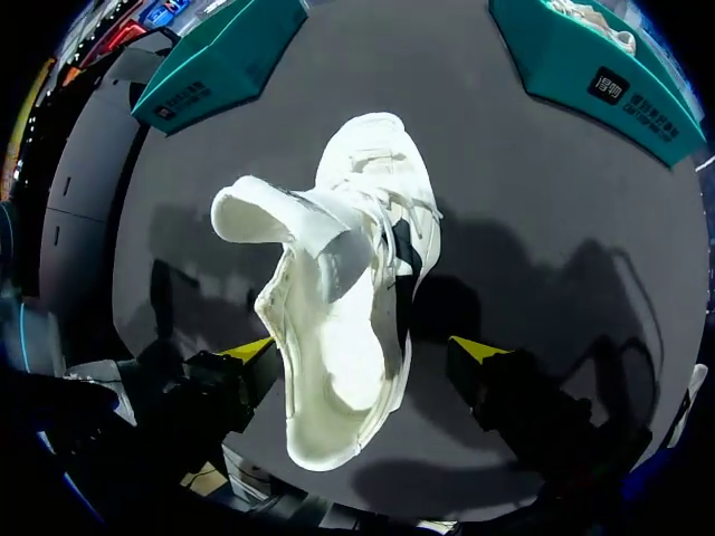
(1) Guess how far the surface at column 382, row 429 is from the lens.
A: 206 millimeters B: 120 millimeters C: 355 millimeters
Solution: A
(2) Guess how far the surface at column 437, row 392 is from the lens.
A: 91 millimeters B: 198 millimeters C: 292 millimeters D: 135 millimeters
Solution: B
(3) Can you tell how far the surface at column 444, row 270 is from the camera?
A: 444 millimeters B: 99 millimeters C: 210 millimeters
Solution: C
